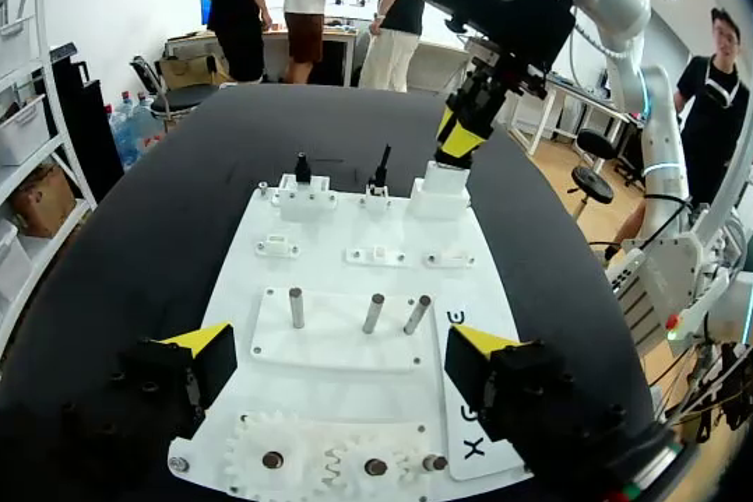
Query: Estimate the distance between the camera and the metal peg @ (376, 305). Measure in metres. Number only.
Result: 0.175
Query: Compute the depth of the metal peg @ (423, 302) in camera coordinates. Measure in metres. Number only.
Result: 0.175
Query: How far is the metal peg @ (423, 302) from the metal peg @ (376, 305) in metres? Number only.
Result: 0.030
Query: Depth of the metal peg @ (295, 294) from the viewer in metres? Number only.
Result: 0.174
